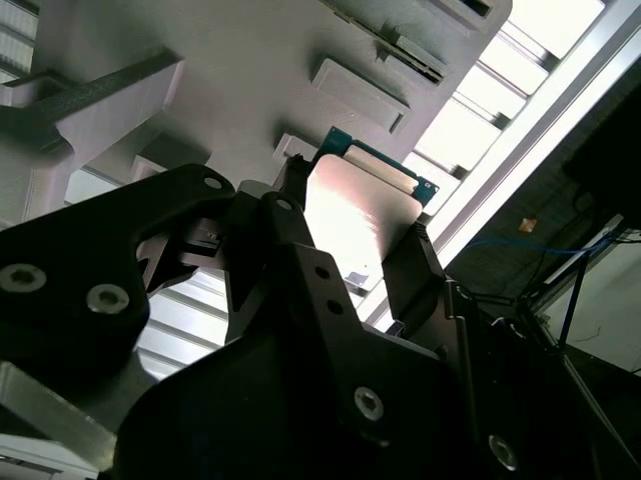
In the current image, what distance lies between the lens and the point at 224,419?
58mm

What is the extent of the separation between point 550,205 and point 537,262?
0.208 metres

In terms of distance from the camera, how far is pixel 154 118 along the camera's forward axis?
238 millimetres

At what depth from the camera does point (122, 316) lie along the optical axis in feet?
0.209

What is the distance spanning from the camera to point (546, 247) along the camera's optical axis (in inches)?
49.26

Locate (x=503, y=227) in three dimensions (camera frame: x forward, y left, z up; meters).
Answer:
(1.217, -0.567, 0.029)

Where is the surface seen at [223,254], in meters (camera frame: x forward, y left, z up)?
(0.110, 0.026, -0.005)

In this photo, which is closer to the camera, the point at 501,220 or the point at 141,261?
the point at 141,261

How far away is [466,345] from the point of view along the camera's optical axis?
3.54 inches

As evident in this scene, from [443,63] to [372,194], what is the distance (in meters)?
0.100

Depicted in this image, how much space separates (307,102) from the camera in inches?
9.16

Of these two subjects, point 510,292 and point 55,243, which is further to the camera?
point 510,292

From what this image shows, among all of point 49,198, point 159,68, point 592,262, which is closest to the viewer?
point 49,198

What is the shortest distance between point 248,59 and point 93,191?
144 mm

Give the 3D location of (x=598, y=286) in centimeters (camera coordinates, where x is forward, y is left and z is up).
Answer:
(117.6, -83.7, -14.9)

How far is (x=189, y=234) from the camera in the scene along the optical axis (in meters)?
0.104

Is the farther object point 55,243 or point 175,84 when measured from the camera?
point 175,84

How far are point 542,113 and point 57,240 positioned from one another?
10.24 inches

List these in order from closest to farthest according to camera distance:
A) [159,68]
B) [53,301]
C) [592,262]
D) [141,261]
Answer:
[53,301] → [141,261] → [159,68] → [592,262]

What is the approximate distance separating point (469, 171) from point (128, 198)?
0.227 metres

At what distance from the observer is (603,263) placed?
1126 millimetres

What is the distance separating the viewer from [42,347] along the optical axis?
57mm

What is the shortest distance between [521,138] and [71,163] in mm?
243
